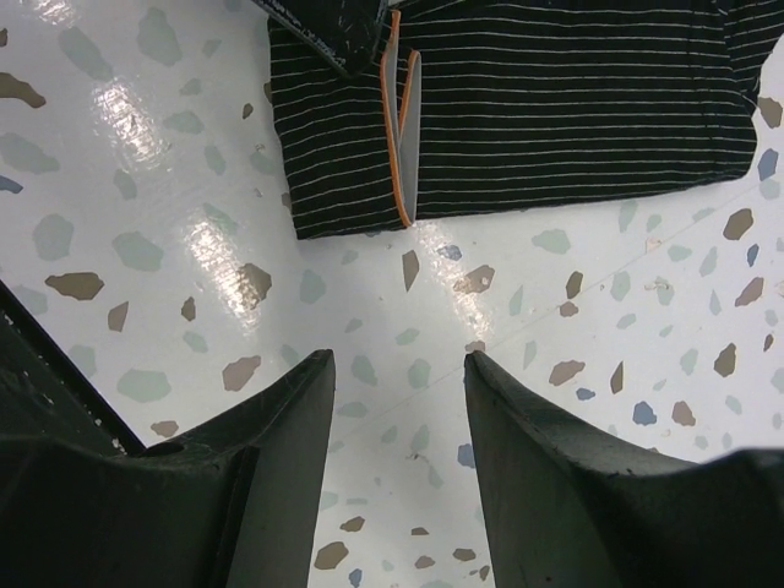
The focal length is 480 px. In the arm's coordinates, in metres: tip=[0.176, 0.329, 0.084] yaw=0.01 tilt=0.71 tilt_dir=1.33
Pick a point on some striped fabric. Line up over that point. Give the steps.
Striped fabric: pixel (559, 101)
Going straight down, the gripper lands at: (364, 309)
Offset right in the picture ≈ 0.085 m
Offset up in the picture ≈ 0.092 m
Picture right, in the arm's axes = (cos(yaw), sin(yaw)) = (cos(0.01), sin(0.01)) = (1.000, 0.010)
Picture up, in the arm's axes = (-sin(yaw), cos(yaw)) = (-0.010, 1.000)
Move = offset right × picture right + offset up × picture up = 0.085 × (1.000, 0.010) + 0.092 × (-0.010, 1.000) = (0.084, 0.093) m
New position = tip + move = (0.176, 0.329) + (0.084, 0.093) = (0.260, 0.422) m
Length of the move = √(0.084² + 0.093²) = 0.125 m
Lined up already (within 0.02 m)? 0.125 ≥ 0.02, so no
